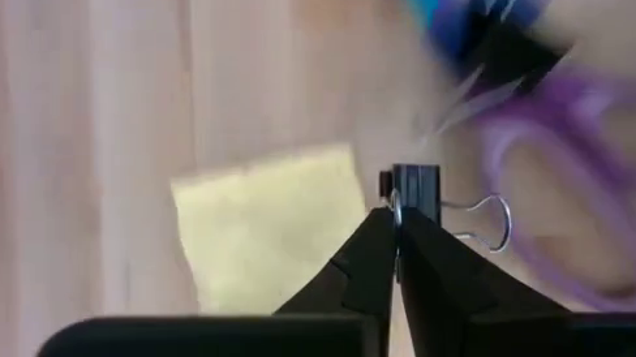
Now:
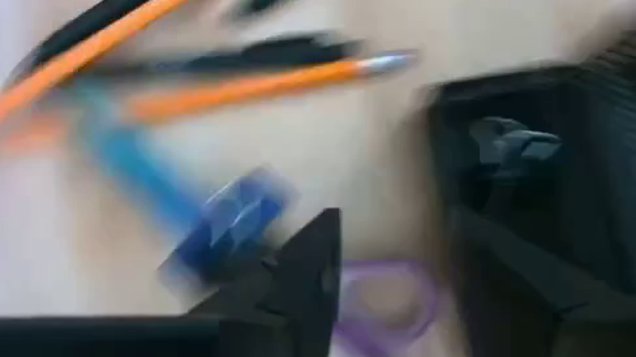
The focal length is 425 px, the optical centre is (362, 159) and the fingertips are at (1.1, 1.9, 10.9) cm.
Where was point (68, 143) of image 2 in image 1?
out of view
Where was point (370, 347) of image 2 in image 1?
[613, 179]
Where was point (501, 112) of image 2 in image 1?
out of view
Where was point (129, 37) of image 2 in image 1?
out of view
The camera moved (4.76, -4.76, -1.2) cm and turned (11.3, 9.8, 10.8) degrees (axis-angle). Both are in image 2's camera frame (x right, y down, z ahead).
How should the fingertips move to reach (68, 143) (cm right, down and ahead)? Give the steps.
Match in image 1: out of view, so can't triangulate
Depth ~ 18.4 cm
Right of the camera ~ -12.9 cm
Down from the camera ~ -0.7 cm
From the fingertips = (right, down, depth) - fingertips = (-12.9, -0.7, 18.4) - (1.1, 1.9, 10.9) = (-14.0, -2.6, 7.5) cm
Is that point where the fingertips would close? no
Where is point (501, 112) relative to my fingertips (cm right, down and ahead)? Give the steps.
Match in image 1: out of view, so can't triangulate
Depth ~ 16.6 cm
Right of the camera = (x - centre x) * depth / focal length = (501 - 362) * 16.6 / 425 = 5.4 cm
Down from the camera = (y - centre y) * depth / focal length = (112 - 159) * 16.6 / 425 = -1.8 cm
From the fingertips = (right, down, depth) - fingertips = (5.4, -1.8, 16.6) - (1.1, 1.9, 10.9) = (4.3, -3.7, 5.7) cm
Is that point where the fingertips would close? no
